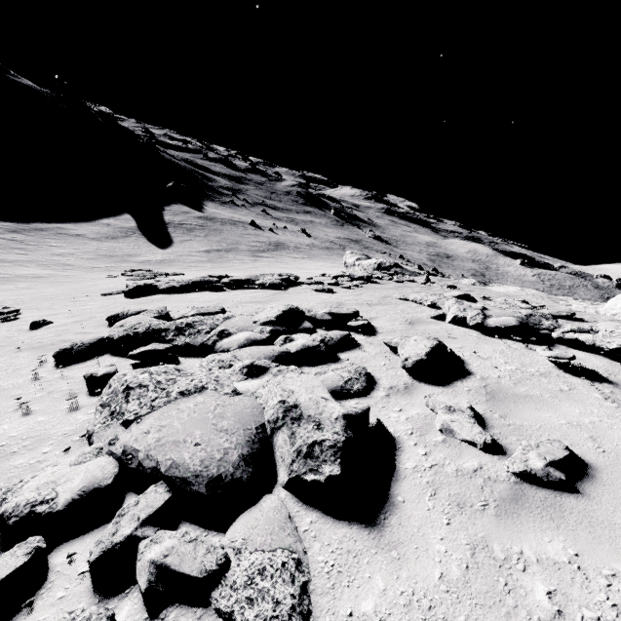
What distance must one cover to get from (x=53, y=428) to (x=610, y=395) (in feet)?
25.7

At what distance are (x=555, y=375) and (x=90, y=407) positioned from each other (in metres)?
7.34

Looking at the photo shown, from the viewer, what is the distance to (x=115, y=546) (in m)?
2.33

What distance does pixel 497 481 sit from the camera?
286 cm

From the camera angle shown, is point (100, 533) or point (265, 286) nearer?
point (100, 533)

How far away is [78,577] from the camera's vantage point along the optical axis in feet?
7.58

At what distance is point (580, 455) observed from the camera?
3.09 m

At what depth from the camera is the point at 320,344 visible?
6.03 metres

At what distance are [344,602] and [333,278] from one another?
1729cm

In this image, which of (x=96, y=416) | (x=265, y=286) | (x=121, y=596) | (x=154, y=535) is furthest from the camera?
(x=265, y=286)

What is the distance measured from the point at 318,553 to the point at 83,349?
7.04m

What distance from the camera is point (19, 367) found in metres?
6.70

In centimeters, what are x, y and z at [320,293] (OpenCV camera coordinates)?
(39, -67, 1260)

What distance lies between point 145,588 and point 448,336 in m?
6.57

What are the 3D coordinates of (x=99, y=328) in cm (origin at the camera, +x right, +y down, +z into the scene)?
(-600, 50, 890)

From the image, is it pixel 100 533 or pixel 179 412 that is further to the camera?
pixel 179 412

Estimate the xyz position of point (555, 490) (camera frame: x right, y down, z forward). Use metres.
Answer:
(2.14, 1.58, 2.72)

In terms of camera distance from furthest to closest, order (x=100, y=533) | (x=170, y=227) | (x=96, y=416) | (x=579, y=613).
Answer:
(x=170, y=227) > (x=96, y=416) > (x=100, y=533) > (x=579, y=613)

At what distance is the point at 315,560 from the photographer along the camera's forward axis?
2.28 metres

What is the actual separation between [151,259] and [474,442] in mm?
36299

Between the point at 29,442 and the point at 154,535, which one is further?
the point at 29,442

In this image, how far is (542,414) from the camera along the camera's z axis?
3806 mm

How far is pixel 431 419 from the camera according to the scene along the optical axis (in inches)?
151
